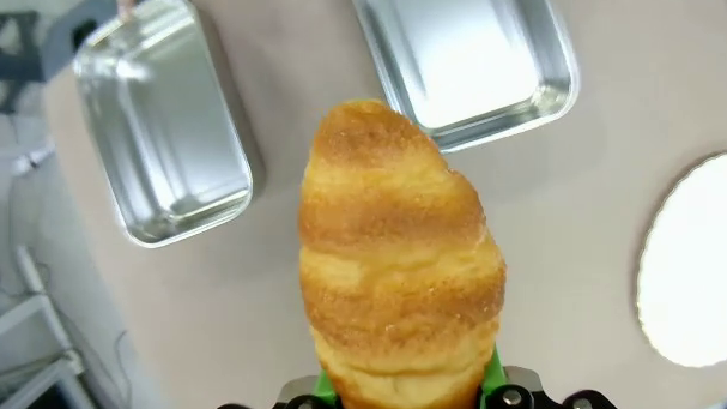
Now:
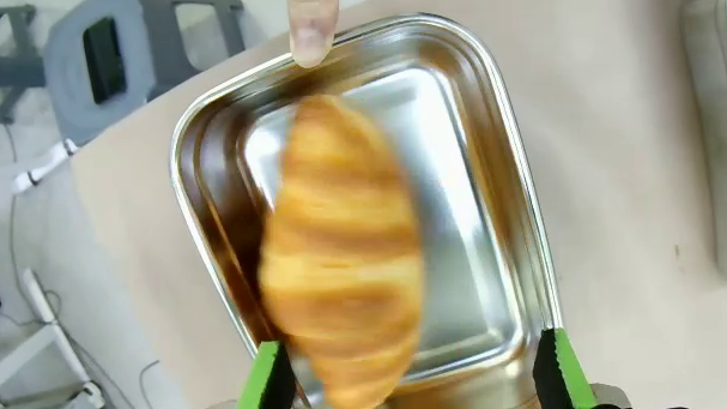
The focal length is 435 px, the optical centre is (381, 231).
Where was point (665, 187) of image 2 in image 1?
[351, 75]
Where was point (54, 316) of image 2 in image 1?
[43, 286]
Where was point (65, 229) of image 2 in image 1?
[56, 207]
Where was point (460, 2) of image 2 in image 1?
out of view
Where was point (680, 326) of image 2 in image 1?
hidden
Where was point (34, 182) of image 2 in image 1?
[33, 165]
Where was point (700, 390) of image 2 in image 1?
hidden
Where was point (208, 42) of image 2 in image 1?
hidden
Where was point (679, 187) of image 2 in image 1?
[364, 74]
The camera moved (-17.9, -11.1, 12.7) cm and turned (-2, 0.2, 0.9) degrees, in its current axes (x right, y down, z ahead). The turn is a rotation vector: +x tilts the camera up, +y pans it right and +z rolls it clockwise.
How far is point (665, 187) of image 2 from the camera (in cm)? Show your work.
Same point in image 1: (351, 75)
Lens distortion: too large to triangulate
Depth ≈ 19.8 cm
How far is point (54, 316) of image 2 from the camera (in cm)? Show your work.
Same point in image 1: (43, 286)
Lens distortion: too large to triangulate
Depth ≈ 130.2 cm
